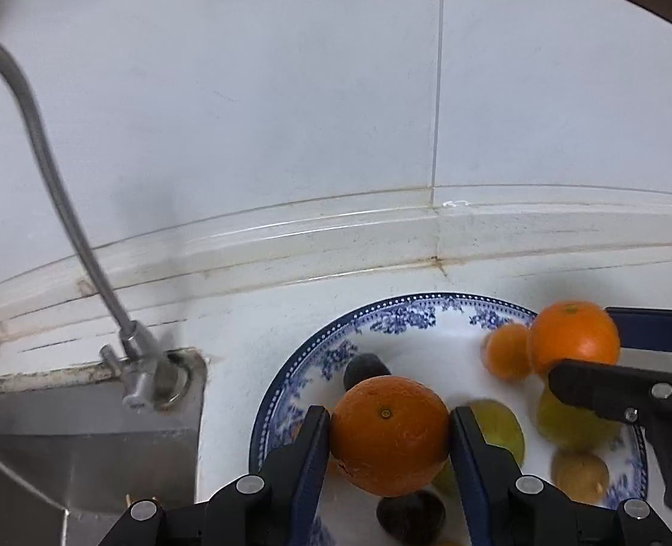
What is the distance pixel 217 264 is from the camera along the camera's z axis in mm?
285

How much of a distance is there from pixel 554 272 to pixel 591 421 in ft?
0.578

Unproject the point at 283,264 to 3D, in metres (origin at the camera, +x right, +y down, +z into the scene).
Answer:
(-0.042, -0.007, 0.291)

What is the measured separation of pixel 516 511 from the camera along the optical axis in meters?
0.061

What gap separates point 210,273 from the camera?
0.948ft

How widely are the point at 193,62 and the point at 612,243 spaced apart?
399mm

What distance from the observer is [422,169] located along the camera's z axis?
267 millimetres

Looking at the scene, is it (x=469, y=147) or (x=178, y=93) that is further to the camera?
(x=469, y=147)

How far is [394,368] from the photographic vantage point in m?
0.216

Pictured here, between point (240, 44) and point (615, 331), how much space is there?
0.258 metres

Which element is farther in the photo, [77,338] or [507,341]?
[77,338]

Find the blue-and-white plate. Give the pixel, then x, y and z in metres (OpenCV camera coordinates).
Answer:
(297, 370), at (-0.024, 0.057, 0.213)

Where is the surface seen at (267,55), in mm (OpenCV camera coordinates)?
(-48, -141, 206)

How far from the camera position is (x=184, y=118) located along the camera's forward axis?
8.84 inches

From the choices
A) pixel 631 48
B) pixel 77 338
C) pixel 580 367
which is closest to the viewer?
pixel 580 367

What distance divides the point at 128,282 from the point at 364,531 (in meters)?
0.264

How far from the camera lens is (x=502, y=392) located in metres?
0.193

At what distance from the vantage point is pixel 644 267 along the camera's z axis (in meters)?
0.279
